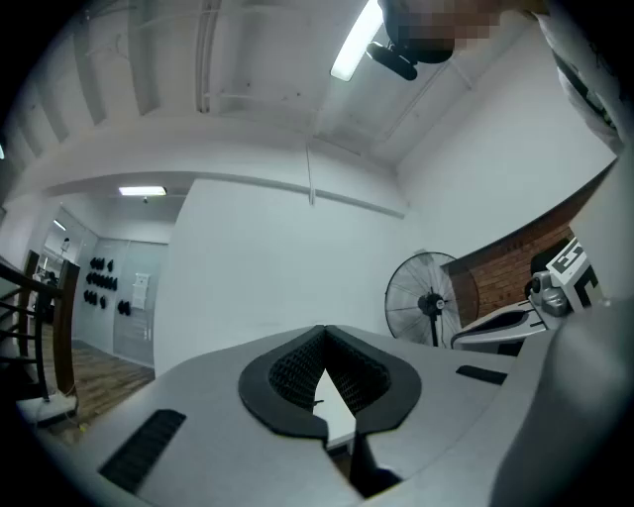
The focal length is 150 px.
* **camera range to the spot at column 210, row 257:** 83 cm
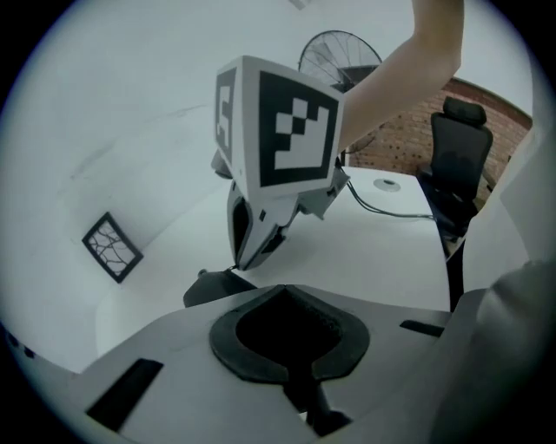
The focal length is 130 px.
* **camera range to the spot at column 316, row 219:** 22 cm
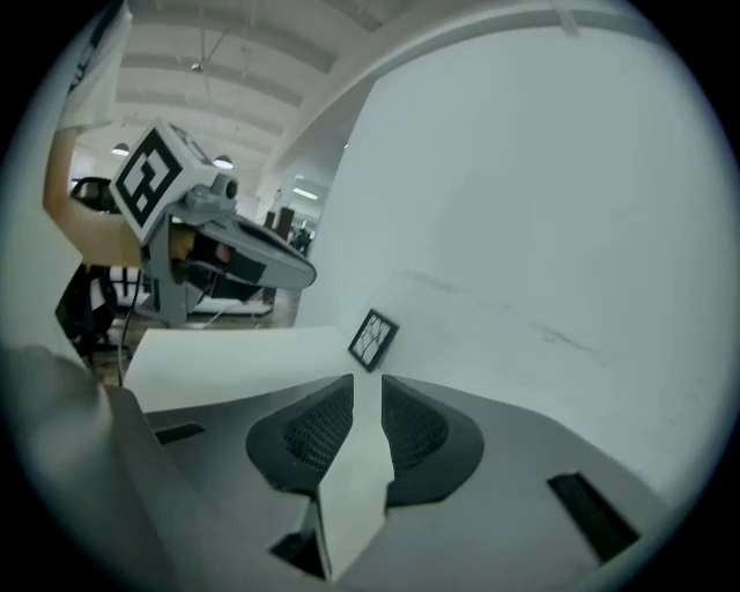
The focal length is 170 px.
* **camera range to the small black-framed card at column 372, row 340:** 48 cm
